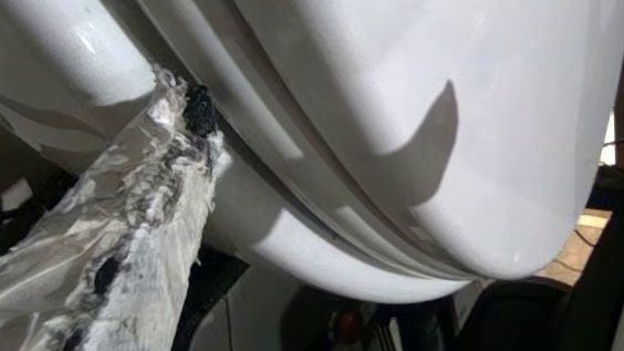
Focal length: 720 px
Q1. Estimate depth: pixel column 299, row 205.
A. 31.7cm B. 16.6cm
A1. B.

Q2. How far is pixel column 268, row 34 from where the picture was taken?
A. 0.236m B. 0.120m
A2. B.

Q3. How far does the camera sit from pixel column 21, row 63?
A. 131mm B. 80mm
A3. A.

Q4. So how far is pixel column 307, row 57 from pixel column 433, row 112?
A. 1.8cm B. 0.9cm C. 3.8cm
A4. C.

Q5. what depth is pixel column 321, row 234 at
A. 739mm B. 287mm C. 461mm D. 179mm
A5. D.

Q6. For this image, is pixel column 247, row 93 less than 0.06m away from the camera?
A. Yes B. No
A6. B.

